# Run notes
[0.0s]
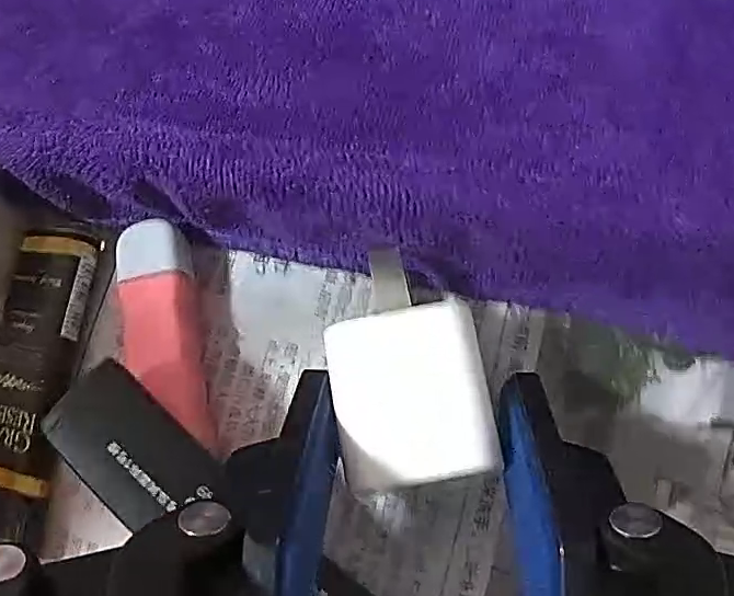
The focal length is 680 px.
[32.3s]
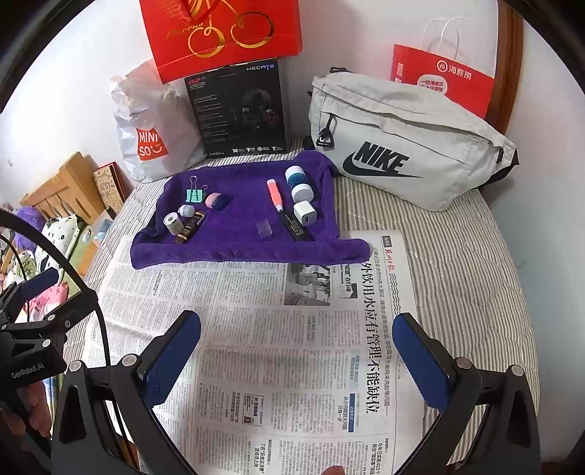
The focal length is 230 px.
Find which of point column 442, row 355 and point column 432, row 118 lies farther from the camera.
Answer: Probably point column 432, row 118.
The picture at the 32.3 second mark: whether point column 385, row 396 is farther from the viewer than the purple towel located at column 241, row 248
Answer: No
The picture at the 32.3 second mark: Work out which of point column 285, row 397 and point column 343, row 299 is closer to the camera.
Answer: Closer: point column 285, row 397
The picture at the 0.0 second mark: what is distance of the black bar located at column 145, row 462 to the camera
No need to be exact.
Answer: Looks like 111 millimetres.
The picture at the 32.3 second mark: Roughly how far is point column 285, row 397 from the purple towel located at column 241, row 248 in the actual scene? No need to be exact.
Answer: Around 201 millimetres, point to point.
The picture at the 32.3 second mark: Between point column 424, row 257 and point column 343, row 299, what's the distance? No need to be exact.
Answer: Roughly 149 millimetres in a straight line.
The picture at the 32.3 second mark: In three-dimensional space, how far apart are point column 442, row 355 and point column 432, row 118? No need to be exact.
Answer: Approximately 360 millimetres.
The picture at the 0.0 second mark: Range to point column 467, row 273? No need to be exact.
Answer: Somewhere near 122 millimetres.
